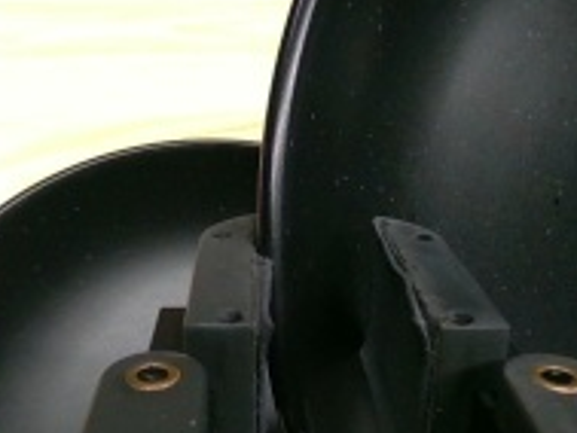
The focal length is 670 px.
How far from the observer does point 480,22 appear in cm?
14.9

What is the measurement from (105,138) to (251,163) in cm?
7.1

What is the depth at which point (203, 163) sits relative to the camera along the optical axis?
0.22 metres

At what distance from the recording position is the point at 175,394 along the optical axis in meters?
0.07

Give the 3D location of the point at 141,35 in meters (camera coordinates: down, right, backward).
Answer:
(-0.083, -0.067, -0.305)

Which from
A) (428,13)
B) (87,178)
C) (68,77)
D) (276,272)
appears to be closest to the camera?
(276,272)

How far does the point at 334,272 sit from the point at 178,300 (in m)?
0.11

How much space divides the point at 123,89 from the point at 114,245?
4.03 inches

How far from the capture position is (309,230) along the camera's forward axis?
108mm

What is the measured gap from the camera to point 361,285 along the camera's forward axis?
0.12m

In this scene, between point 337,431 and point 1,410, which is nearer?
point 337,431

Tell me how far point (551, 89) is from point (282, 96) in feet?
0.27

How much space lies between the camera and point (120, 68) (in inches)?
11.29

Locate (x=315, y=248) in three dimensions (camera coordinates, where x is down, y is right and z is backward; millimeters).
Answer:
(5, 4, -107)

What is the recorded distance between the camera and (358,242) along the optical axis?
0.390 feet

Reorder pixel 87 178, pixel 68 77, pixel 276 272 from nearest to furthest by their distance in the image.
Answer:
pixel 276 272
pixel 87 178
pixel 68 77

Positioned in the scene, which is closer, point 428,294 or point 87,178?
point 428,294

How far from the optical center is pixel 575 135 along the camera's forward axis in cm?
16.2

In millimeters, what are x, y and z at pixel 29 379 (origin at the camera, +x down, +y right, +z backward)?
(44, -70, -174)

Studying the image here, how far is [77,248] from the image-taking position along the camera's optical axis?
193 millimetres

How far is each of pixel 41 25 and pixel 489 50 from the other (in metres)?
0.21

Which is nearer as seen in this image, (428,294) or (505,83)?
(428,294)

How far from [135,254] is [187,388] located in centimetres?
14.2
